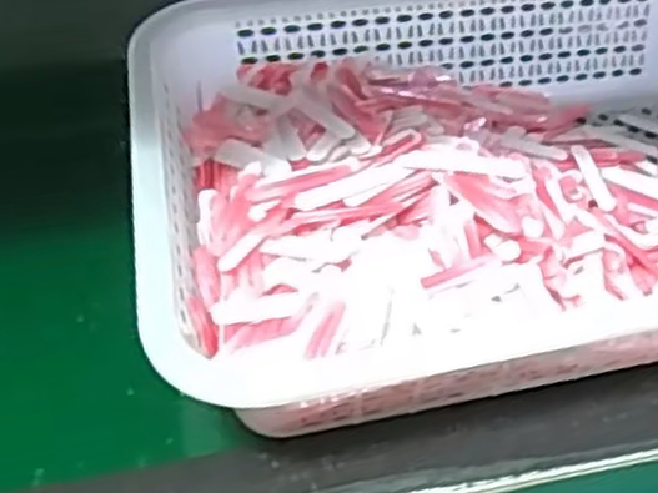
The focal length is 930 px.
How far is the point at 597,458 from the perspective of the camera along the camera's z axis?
15.94 inches

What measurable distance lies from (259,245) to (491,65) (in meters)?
0.210

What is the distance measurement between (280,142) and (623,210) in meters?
0.187

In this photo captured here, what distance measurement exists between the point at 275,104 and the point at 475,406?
0.650ft

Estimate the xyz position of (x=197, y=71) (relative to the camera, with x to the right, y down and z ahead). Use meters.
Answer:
(-0.070, -0.096, 0.528)

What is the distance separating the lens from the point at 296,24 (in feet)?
1.761

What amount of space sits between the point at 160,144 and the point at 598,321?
0.218m

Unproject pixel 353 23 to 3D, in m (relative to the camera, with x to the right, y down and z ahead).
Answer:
(0.014, -0.129, 0.539)

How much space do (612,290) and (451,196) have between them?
93 millimetres

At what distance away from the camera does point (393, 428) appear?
0.421 m

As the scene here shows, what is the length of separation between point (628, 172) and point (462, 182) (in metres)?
0.137

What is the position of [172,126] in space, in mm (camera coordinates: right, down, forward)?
(-76, -61, 487)

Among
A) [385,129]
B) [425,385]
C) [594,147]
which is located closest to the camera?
[425,385]

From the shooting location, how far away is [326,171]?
1.509ft

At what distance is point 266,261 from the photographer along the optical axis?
43.9 cm

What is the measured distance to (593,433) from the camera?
0.413m

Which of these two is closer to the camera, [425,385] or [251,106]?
[425,385]

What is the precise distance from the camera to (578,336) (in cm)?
41.3

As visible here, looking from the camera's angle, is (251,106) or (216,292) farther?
(251,106)

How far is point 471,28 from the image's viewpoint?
1.798 ft

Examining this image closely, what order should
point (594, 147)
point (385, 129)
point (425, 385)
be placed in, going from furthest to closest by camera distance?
point (594, 147) > point (385, 129) > point (425, 385)

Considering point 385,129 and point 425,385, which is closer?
point 425,385

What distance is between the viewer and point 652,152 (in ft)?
1.787
